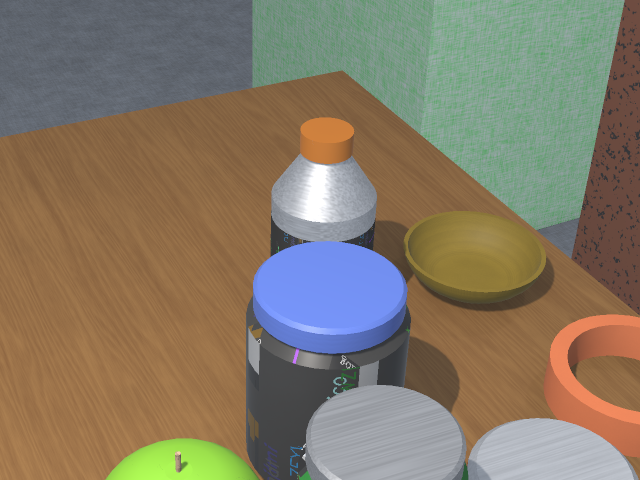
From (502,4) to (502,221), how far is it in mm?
1324

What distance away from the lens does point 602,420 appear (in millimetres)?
585

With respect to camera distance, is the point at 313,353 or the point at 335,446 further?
the point at 313,353

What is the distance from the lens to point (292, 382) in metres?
0.508

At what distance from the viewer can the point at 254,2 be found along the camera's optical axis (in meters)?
2.586

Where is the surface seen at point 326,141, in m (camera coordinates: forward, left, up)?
(0.589, -0.004, 0.054)

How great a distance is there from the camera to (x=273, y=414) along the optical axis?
52.7 cm

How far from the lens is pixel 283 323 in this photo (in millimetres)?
497

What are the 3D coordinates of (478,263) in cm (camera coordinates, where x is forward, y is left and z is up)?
(72.9, -10.7, -1.6)

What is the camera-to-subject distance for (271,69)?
8.499 feet

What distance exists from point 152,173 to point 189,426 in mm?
275

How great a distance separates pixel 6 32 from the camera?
311.5cm

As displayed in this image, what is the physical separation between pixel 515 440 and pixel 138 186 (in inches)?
14.68

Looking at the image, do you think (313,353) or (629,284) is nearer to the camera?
(313,353)

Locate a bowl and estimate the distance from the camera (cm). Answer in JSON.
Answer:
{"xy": [474, 256], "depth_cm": 73.6}

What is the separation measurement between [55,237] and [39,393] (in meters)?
0.158

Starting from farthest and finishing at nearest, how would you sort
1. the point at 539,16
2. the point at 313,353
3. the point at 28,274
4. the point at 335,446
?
the point at 539,16
the point at 28,274
the point at 313,353
the point at 335,446

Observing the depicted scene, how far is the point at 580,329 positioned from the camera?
0.642 meters
